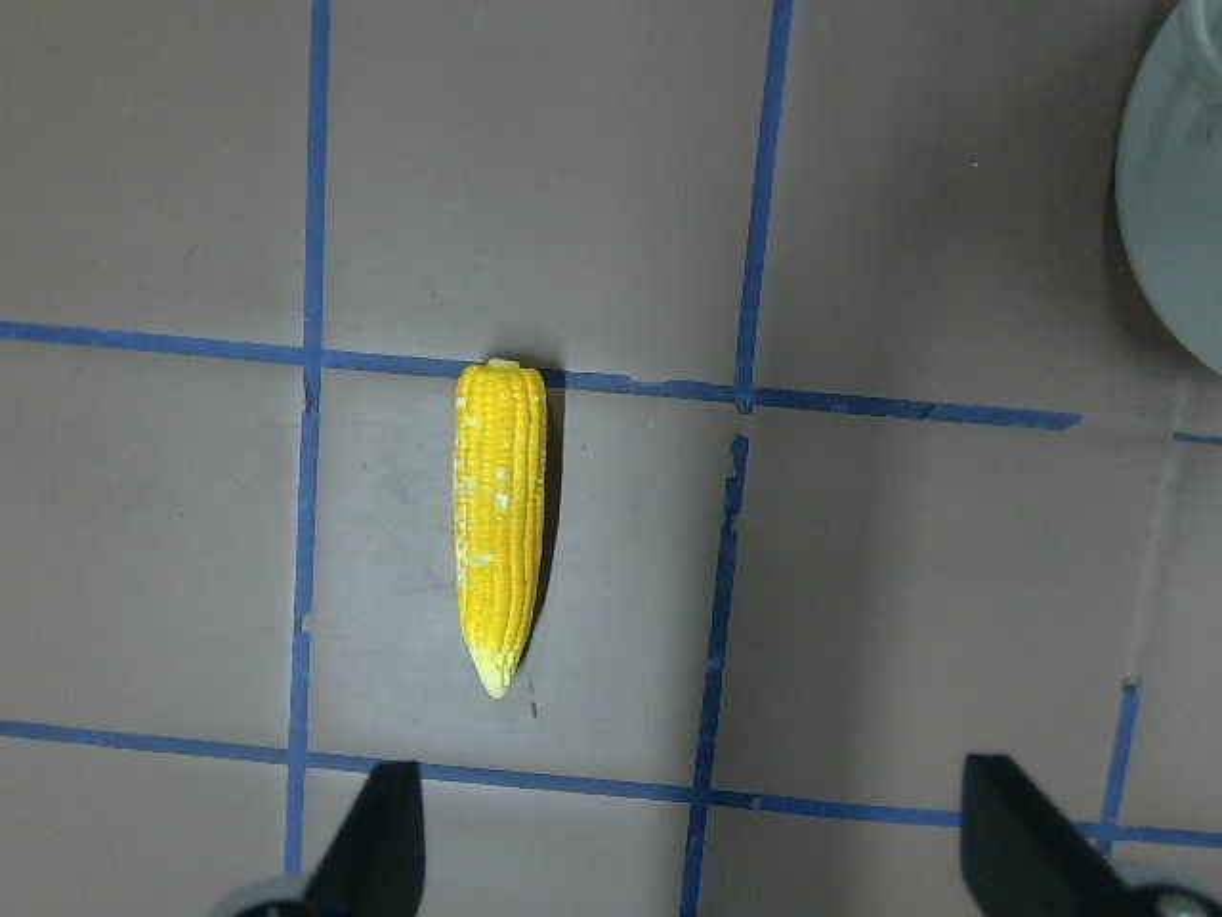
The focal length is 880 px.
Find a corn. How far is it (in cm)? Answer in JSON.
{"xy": [503, 402], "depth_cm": 46.1}
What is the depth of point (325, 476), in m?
0.50
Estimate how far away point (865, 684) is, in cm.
50.9
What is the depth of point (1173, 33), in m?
0.43
